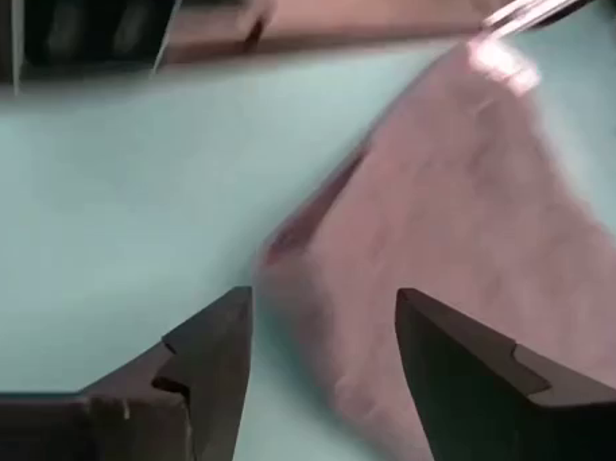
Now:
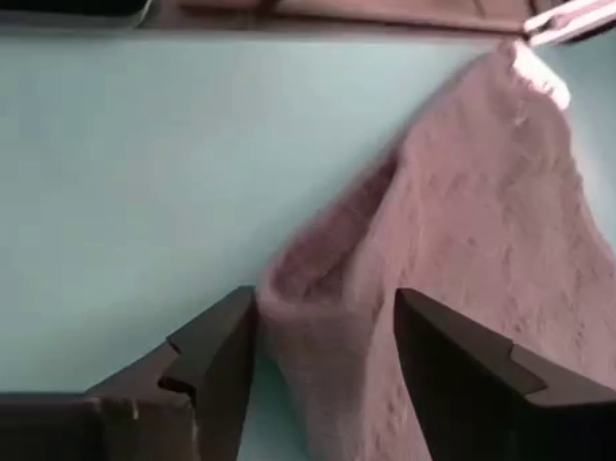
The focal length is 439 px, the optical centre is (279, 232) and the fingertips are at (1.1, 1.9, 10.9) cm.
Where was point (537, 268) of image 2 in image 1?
[511, 230]
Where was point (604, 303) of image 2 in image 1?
[585, 258]
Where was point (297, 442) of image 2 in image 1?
[300, 381]
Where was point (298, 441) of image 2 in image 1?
[301, 380]
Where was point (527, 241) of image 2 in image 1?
[500, 209]
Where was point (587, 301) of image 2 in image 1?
[566, 256]
